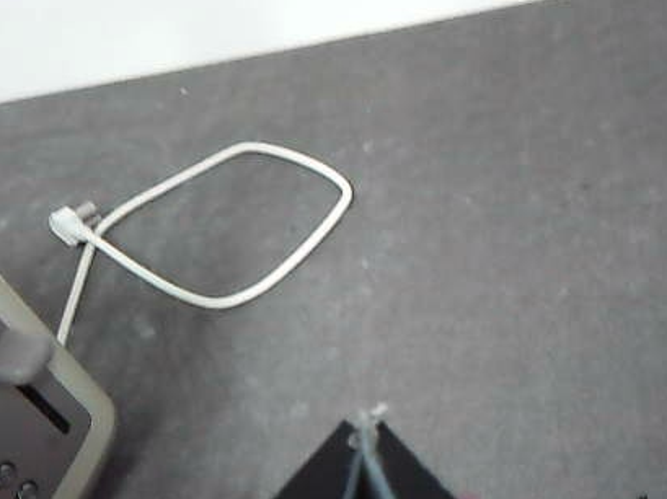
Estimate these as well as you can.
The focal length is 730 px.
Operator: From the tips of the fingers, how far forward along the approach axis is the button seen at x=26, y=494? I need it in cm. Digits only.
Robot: 20.4
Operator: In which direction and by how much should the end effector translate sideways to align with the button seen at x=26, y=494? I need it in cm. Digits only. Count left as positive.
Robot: 18.0
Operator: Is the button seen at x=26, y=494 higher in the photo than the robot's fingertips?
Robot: no
